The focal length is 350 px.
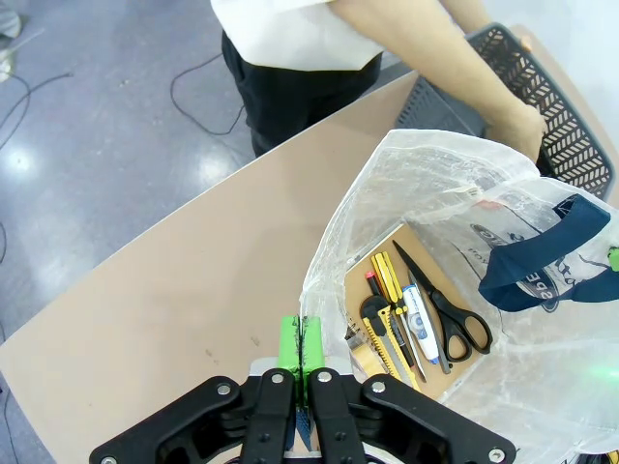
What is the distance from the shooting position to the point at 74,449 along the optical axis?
13.72 inches

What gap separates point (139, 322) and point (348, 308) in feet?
0.841

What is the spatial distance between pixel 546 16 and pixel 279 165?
1.280 m

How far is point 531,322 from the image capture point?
0.370 m

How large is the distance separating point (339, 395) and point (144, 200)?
135.0 centimetres

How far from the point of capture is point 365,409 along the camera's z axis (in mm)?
94

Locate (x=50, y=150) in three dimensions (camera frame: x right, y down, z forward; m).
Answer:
(-1.146, -0.406, 1.269)

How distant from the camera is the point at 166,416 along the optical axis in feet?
0.270

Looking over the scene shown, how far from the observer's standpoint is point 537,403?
0.285 m

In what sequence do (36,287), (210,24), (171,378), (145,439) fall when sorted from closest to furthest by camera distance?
(145,439)
(171,378)
(36,287)
(210,24)

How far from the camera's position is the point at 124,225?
1250mm

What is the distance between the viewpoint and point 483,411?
33.9 cm

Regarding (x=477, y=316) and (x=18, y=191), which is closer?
(x=477, y=316)

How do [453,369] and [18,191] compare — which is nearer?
[453,369]

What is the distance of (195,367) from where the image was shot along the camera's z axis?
0.391 meters

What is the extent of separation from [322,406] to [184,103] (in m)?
1.497

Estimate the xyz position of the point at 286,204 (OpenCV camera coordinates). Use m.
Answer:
(-0.020, -0.044, 0.438)

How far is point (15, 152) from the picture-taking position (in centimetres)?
125.1

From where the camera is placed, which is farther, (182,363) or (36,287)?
(36,287)

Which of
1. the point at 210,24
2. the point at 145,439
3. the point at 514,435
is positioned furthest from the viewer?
the point at 210,24

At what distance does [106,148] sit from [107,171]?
0.110 meters

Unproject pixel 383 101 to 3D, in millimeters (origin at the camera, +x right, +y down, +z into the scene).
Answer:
(119, -204, 480)

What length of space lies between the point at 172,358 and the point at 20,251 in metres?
1.353
